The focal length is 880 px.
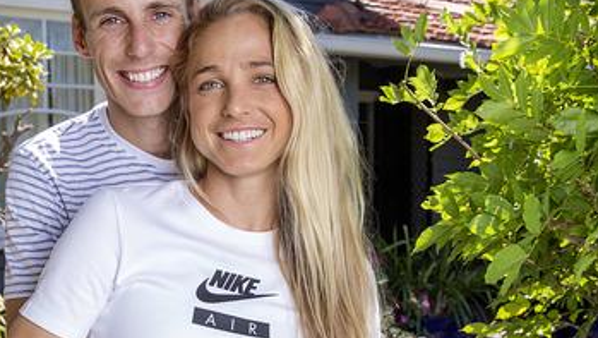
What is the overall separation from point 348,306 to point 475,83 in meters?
0.51

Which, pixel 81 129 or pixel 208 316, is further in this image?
pixel 81 129

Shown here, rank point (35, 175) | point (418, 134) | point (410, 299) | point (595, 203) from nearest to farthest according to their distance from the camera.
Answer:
1. point (595, 203)
2. point (35, 175)
3. point (410, 299)
4. point (418, 134)

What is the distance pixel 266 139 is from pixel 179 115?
298 mm

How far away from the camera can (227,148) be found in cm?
167

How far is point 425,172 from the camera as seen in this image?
11.0 m

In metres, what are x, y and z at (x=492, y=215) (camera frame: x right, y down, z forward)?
(0.33, 0.08, 1.52)

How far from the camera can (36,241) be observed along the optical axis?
1.77m

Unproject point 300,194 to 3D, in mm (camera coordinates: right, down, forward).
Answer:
(3, 50, 1715)

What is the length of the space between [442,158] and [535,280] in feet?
29.7

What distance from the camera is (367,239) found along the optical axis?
76.0 inches

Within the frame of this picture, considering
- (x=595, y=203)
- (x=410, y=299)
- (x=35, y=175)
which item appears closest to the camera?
(x=595, y=203)

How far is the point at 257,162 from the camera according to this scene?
168 cm

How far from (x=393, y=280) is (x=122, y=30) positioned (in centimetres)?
622

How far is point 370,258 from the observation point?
191 cm

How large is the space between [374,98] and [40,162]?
923cm

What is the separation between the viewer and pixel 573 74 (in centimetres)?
173

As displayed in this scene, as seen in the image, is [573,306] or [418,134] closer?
[573,306]

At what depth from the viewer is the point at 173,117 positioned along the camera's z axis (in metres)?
1.95

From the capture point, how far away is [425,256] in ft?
27.8

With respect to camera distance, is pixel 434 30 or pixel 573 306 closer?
pixel 573 306

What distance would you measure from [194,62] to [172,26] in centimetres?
21

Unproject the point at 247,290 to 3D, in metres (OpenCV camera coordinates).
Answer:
(-0.10, 0.23, 1.63)
